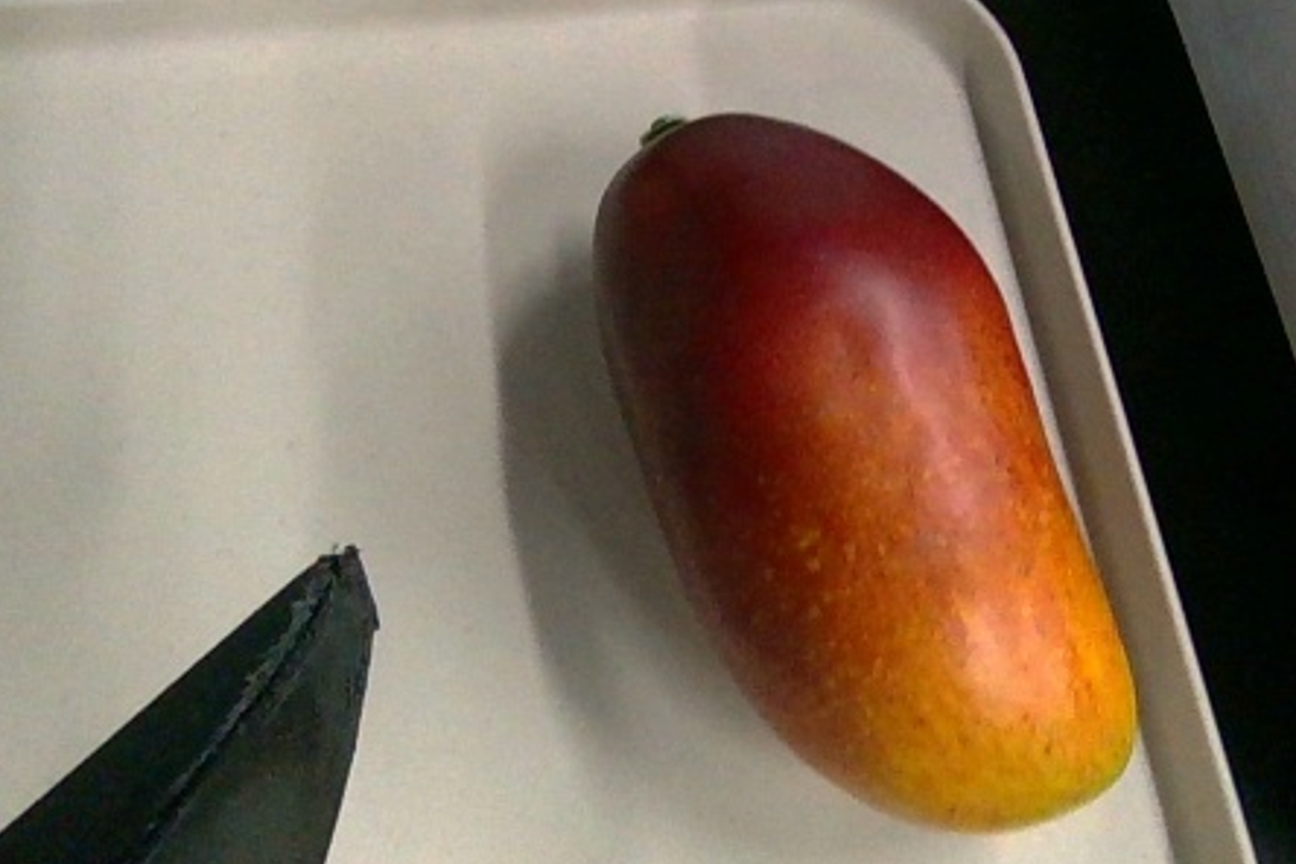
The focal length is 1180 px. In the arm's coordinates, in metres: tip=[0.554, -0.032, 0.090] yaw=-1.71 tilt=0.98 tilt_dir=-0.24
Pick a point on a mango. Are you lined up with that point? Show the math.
Mango: pixel (856, 462)
Going straight down, the gripper lands at: (746, 670)
Error right in the image ≈ 0.012 m
Error up in the image ≈ 0.024 m
Image right, in the arm's axes = (cos(yaw), sin(yaw)) = (cos(-1.71), sin(-1.71)) = (-0.139, -0.990)
Image up, in the arm's axes = (-sin(yaw), cos(yaw)) = (0.990, -0.139)
Move = error right × image right + error up × image up = 0.012 × (-0.139, -0.990) + 0.024 × (0.990, -0.139) = (0.022, -0.015) m
Goal = tip + move = (0.554, -0.032) + (0.022, -0.015) = (0.576, -0.047) m
Distance to move = √(0.022² + (-0.015)²) = 0.027 m
Lined up (within 0.02 m)? 0.027 ≥ 0.02, so no
